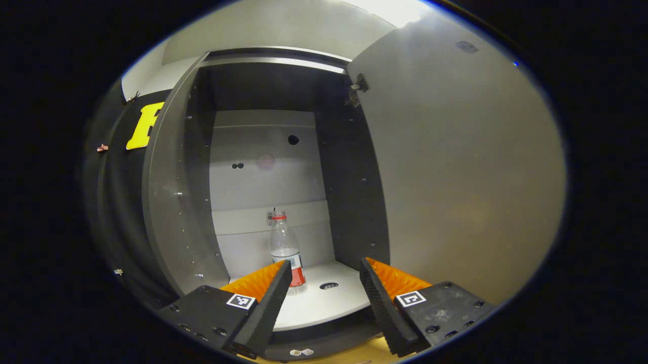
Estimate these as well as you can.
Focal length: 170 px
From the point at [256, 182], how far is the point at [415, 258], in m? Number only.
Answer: 0.443
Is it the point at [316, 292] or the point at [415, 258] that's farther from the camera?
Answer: point at [316, 292]
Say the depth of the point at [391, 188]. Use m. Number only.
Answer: 0.258
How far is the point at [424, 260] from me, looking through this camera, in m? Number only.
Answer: 0.190
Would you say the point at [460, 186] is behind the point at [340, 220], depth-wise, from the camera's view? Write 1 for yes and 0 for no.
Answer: 0
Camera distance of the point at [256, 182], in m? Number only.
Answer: 0.445
